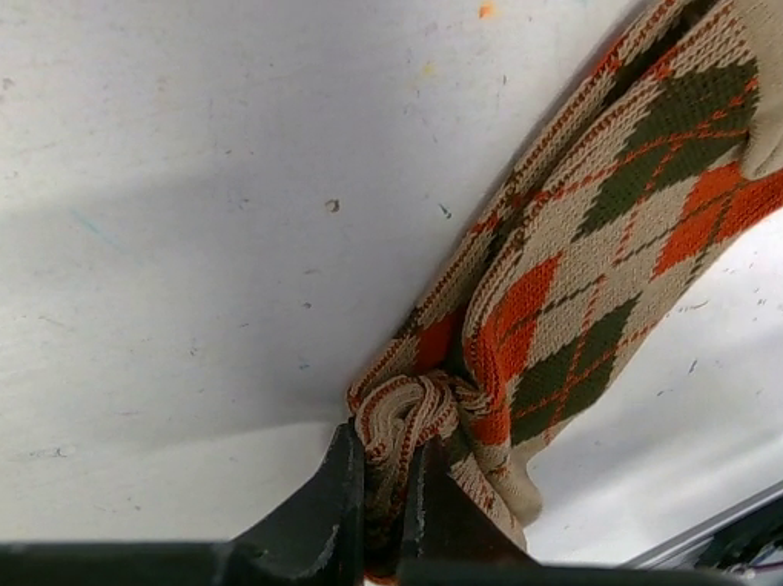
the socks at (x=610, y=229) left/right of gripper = Right.
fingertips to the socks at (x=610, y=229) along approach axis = 3 centimeters.
